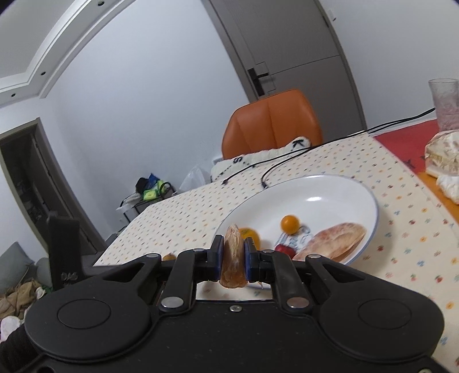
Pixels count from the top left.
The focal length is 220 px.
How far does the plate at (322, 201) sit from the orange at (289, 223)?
6.6 centimetres

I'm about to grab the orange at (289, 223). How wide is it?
2.5 centimetres

